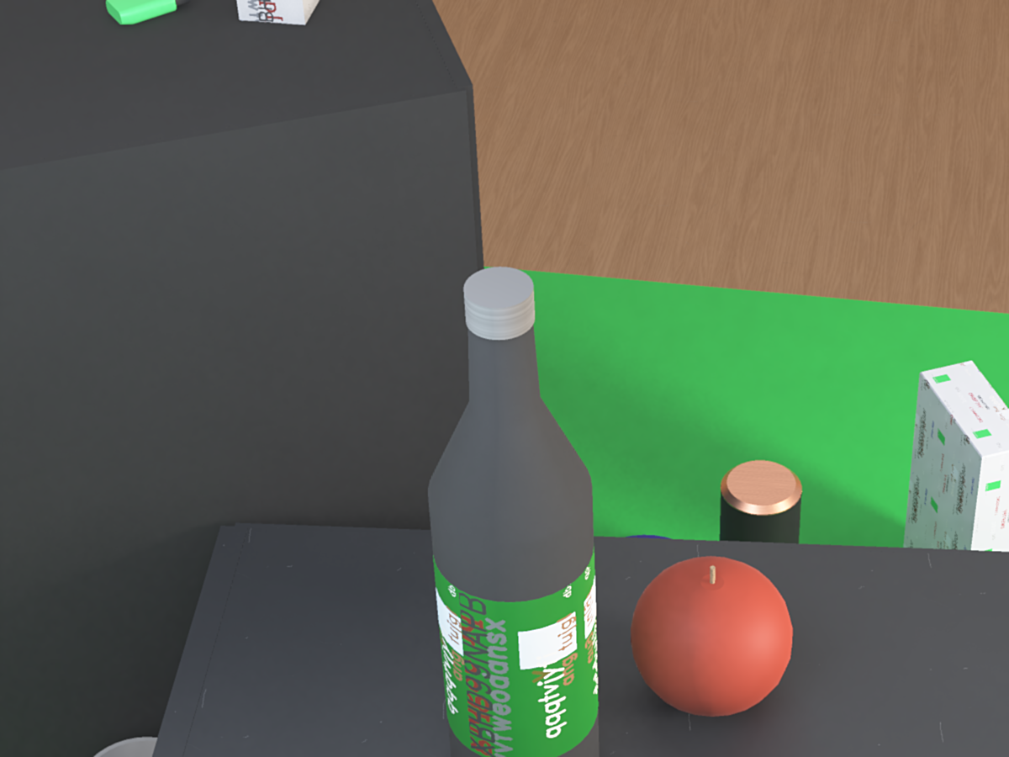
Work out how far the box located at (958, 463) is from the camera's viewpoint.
4.7 ft

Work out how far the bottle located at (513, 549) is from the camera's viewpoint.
3.2 ft

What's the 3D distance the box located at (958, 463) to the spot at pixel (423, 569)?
1.3 ft

